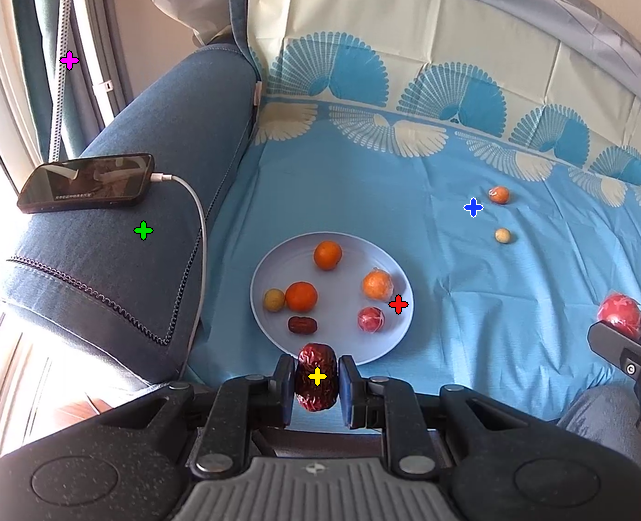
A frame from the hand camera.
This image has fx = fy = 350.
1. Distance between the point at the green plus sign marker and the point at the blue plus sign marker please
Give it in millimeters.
537
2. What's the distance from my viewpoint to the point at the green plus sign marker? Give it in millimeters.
315
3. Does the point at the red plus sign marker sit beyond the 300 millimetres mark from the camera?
yep
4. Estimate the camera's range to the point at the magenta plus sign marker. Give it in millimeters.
561
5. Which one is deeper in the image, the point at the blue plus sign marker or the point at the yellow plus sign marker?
point at the blue plus sign marker
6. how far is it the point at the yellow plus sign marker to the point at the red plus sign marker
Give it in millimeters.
308
